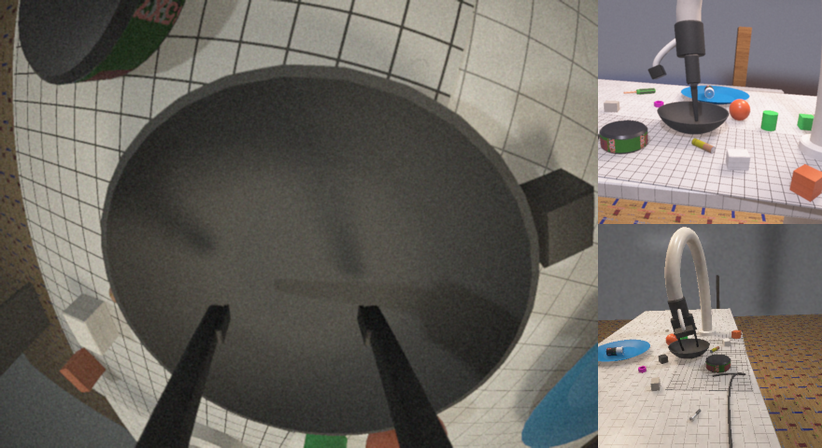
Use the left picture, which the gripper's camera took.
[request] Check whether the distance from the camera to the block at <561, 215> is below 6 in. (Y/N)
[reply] Y
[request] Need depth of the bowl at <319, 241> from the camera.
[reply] Roughly 4.8 in
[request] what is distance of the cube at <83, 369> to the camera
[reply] Roughly 8.5 in
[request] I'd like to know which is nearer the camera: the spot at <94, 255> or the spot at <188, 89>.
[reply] The spot at <188, 89>
